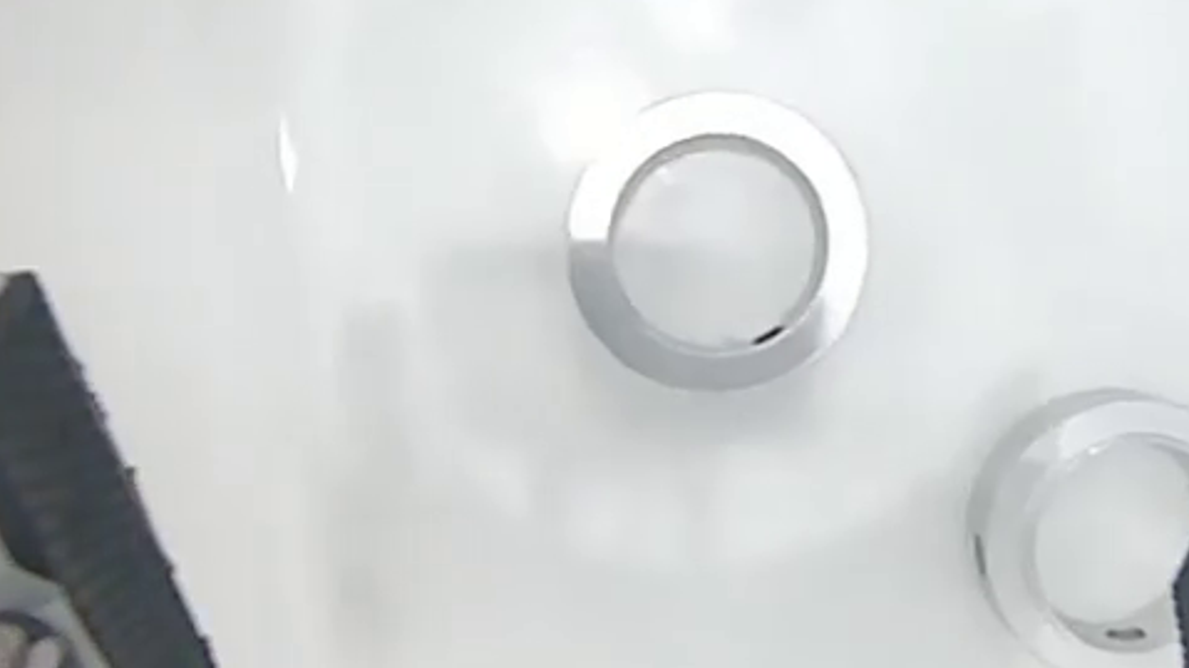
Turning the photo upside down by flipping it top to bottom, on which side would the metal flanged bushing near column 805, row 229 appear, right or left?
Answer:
right
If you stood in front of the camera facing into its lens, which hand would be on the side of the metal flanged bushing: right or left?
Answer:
left
